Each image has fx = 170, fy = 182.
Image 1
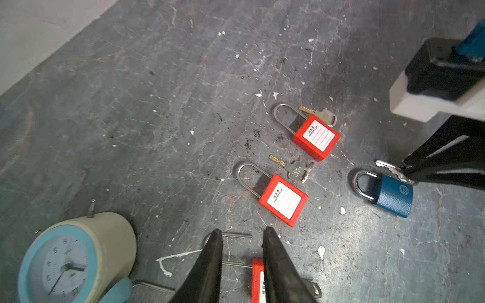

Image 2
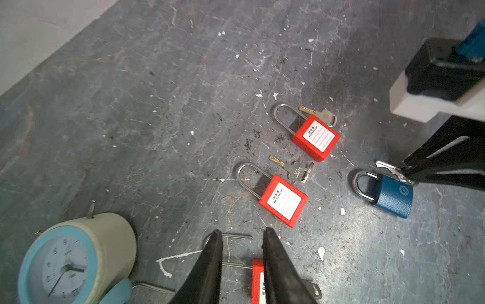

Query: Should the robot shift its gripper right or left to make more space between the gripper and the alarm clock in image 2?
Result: Right
